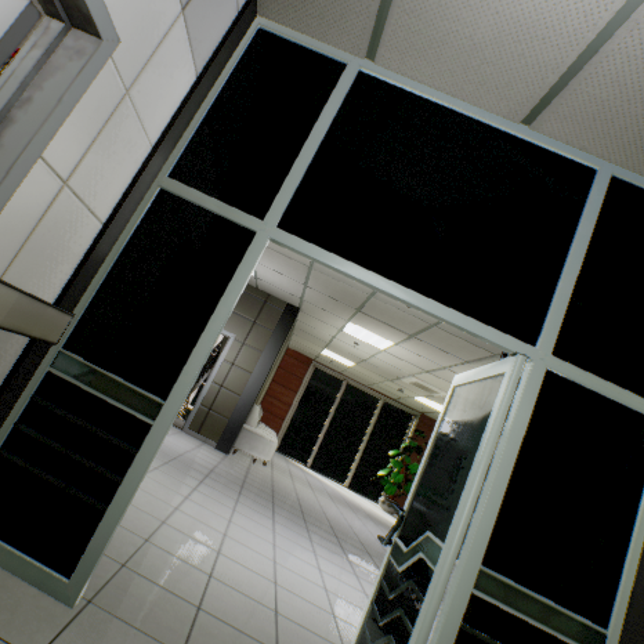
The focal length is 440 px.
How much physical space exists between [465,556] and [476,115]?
2.39m

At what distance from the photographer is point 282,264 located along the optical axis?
23.4 feet

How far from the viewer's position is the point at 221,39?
2421 millimetres

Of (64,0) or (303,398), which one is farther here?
(303,398)

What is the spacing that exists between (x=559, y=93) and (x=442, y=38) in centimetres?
68

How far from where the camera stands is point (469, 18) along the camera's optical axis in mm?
2199

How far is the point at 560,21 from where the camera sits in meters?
2.06

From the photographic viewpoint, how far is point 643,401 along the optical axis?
96.7 inches

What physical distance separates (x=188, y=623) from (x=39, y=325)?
5.66 ft

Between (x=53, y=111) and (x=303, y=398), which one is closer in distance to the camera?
(x=53, y=111)

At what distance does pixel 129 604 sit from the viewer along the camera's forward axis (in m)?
2.23

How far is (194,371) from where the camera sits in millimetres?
2211

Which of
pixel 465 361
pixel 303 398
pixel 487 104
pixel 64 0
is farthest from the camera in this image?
pixel 303 398

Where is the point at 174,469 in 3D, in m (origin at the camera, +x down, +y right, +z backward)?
(1.80, -1.83, -5.40)

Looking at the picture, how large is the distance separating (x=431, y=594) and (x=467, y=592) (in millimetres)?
169

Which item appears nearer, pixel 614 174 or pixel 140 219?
pixel 140 219

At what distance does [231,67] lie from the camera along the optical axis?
2.57 metres

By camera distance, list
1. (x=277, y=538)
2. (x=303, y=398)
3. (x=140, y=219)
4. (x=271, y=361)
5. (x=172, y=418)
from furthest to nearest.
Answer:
1. (x=303, y=398)
2. (x=271, y=361)
3. (x=277, y=538)
4. (x=140, y=219)
5. (x=172, y=418)

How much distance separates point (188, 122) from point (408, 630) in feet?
9.45

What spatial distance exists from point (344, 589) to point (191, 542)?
1.71 m

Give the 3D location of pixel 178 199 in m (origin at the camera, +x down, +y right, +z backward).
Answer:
(-0.70, -0.82, -2.40)

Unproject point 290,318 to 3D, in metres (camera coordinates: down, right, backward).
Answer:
(-0.09, -0.70, -9.33)

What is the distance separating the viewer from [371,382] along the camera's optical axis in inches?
567
